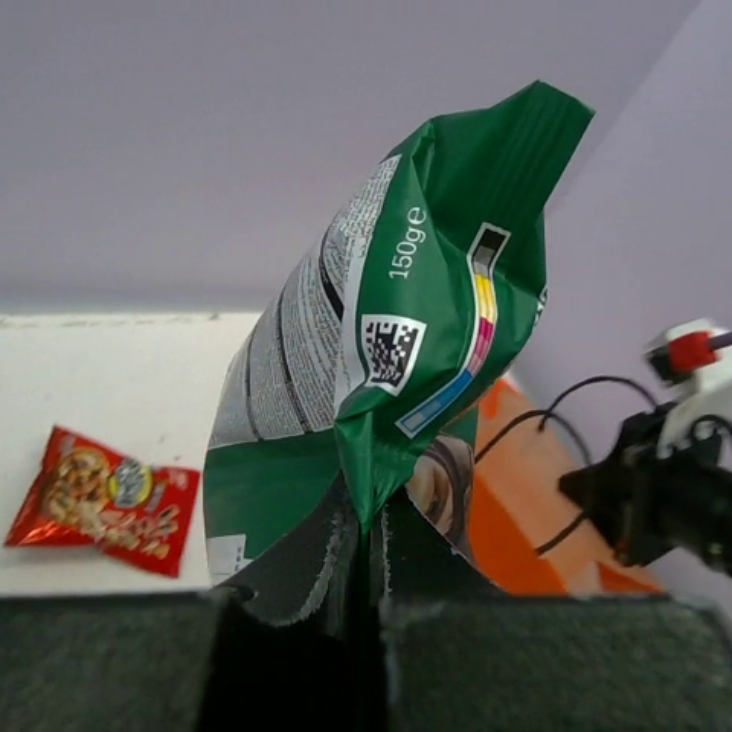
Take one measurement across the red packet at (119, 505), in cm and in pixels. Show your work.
Physical size: about 13.7 cm
Edges: (33, 486), (189, 521)
Apparent size = sqrt((189 - 33)^2 + (521 - 486)^2) = 160 px
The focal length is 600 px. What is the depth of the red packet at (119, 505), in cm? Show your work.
Depth = focal length * physical size / apparent size = 600 * 13.7 / 160 = 51.4 cm
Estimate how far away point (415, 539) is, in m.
0.094
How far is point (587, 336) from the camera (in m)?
0.912
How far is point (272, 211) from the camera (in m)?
0.717
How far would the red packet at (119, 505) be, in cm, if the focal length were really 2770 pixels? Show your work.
Depth = focal length * physical size / apparent size = 2770 * 13.7 / 160 = 237.2 cm
